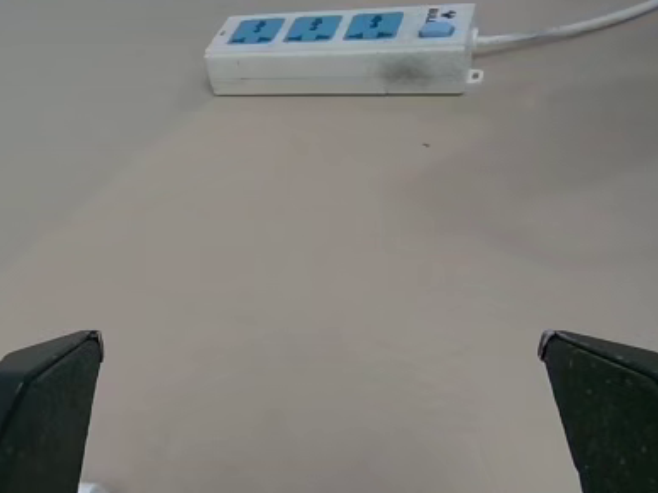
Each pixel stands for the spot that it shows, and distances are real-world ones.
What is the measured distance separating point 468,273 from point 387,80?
15.4cm

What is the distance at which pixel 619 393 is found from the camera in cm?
8.5

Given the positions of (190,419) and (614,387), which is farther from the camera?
(190,419)

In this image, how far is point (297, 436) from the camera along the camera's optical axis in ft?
0.86

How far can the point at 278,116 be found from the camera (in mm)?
433

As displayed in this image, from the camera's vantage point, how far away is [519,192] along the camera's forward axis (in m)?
0.36

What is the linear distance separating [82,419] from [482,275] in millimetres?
252

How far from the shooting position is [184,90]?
47.1 centimetres

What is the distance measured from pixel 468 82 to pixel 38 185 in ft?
0.89

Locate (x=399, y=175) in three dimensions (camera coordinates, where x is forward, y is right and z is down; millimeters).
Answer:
(376, 38, -38)

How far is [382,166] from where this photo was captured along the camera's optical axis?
15.09 inches

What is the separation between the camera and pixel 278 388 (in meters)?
0.28

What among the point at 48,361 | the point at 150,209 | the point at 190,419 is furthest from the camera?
the point at 150,209

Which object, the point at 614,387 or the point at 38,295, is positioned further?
the point at 38,295

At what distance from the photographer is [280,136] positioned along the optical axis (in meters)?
0.42

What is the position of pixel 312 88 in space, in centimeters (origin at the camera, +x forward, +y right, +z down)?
(43.8, -1.1, -10.0)

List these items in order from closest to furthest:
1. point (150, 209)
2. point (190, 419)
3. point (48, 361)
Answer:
1. point (48, 361)
2. point (190, 419)
3. point (150, 209)

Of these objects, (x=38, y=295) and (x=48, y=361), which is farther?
(x=38, y=295)

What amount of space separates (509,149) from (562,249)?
7.7cm

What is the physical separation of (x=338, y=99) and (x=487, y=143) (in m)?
0.10

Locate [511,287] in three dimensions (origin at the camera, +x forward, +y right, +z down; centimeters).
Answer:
(31.2, 8.2, 1.9)

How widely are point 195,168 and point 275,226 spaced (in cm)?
7.8

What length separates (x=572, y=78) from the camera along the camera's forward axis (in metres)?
0.42
